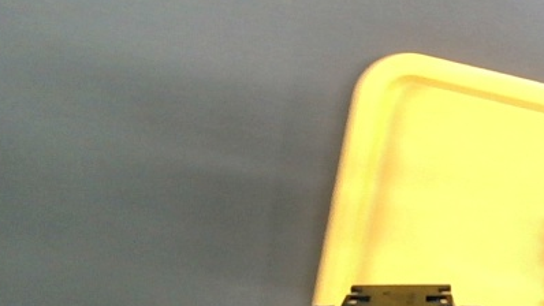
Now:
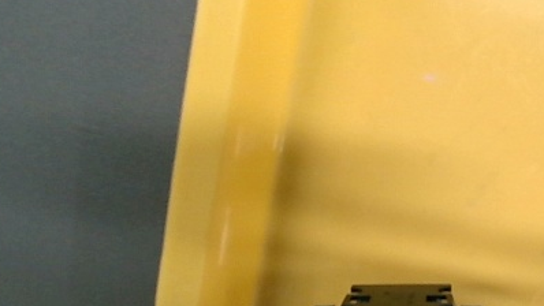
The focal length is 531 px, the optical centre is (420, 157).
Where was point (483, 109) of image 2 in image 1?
[470, 160]
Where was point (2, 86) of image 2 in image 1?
[240, 145]
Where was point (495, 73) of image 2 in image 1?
[476, 144]
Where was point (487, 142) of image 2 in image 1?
[471, 175]
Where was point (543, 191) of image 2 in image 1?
[497, 197]
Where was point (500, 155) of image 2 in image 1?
[477, 180]
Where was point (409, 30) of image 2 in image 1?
[436, 125]
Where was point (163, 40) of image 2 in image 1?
[320, 126]
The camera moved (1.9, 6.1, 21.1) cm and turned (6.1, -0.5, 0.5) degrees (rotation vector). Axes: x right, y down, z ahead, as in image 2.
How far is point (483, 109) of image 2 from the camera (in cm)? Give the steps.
In image 1: (470, 160)
Lens distortion: small
With the camera's turn undone = (470, 160) rotated by (-6.1, 0.5, -0.5) degrees = (475, 216)
Shift in y = 216 - 109 = 107 px
Pixels from centre = 216 - 157 = 59 px
Depth = (focal length × move down - pixels from centre × move ahead) / shift = (531 × 6.1 - 59 × 21.1) / 107 = (3239.1 - 1244.9) / 107 = 1994.2 / 107 = 18.6 cm
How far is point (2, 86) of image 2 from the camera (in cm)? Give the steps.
In image 1: (240, 145)
Lens distortion: too large to triangulate
Estimated depth ≈ 19.0 cm
